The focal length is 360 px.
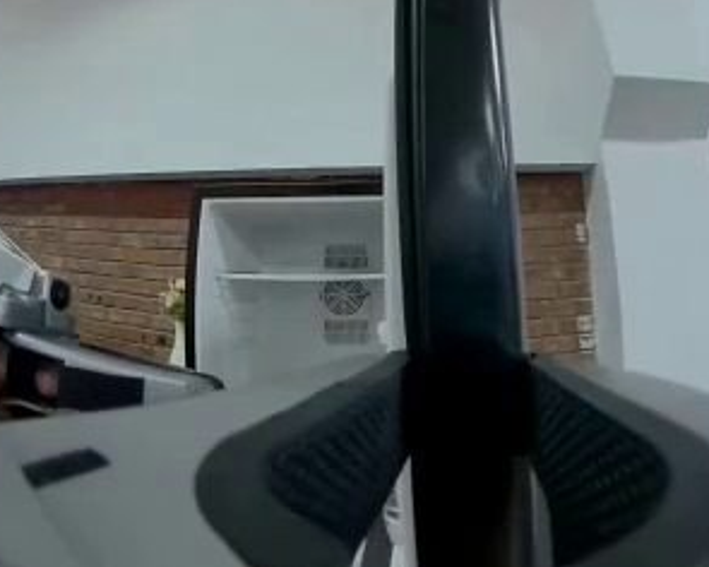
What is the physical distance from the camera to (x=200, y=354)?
609mm

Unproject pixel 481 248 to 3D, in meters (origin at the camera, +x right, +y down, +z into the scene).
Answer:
(0.036, -0.009, 0.099)

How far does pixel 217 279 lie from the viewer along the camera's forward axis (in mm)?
641

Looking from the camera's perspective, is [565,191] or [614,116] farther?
[565,191]

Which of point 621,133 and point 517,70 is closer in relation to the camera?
point 621,133

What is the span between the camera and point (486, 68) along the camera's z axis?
9.2 cm

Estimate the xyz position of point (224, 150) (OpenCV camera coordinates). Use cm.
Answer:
(-46.2, -42.9, 121.8)

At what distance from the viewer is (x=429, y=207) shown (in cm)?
10.1

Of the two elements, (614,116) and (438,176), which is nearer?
(438,176)

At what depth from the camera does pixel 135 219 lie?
146.3cm

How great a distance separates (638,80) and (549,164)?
0.38 meters

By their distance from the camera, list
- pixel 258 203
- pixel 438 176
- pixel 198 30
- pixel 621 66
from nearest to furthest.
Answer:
pixel 438 176 → pixel 258 203 → pixel 621 66 → pixel 198 30

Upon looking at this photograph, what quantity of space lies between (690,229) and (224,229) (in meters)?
1.26

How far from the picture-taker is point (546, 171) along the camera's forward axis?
1.09 metres

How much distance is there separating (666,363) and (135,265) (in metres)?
1.91

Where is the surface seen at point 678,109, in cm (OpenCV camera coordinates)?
(97.9, -49.1, 72.4)

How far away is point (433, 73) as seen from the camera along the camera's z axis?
0.314 feet

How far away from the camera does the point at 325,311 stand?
0.78m

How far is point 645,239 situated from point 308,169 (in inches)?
42.67

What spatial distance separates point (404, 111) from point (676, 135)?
129.3 centimetres

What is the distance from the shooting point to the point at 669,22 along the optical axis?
24.89 inches

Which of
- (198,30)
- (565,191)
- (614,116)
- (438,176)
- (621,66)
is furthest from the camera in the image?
(198,30)

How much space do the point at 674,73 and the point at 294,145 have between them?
1230 millimetres
